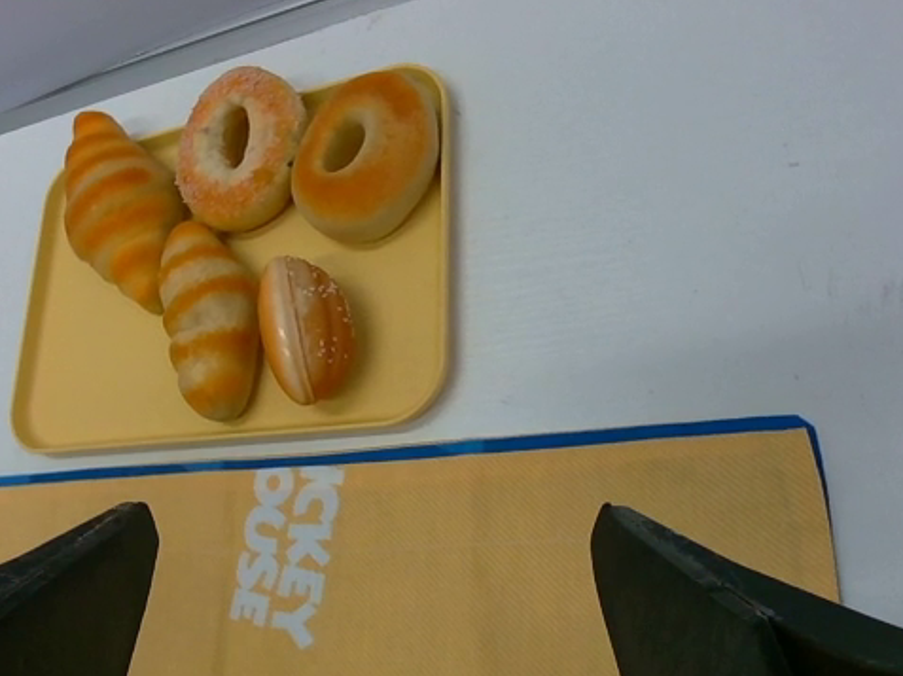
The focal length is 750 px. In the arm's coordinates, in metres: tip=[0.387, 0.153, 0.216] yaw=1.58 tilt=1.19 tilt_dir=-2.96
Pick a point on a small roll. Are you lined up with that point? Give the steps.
Small roll: pixel (305, 328)
Spot straight below the gripper: (565, 589)
Offset right in the image ≈ -0.110 m
Offset up in the image ≈ 0.127 m
Image right, in the arm's axes = (cos(yaw), sin(yaw)) = (cos(1.58), sin(1.58)) = (-0.009, 1.000)
Image up, in the arm's axes = (-sin(yaw), cos(yaw)) = (-1.000, -0.009)
Move = offset right · image right + offset up · image up = -0.110 · (-0.009, 1.000) + 0.127 · (-1.000, -0.009) = (-0.126, -0.111) m
Target = tip + move = (0.387, 0.153) + (-0.126, -0.111) = (0.261, 0.042) m
Length of the move = √((-0.126)² + (-0.111)²) = 0.168 m
Lined up (within 0.02 m)? 0.168 ≥ 0.02, so no
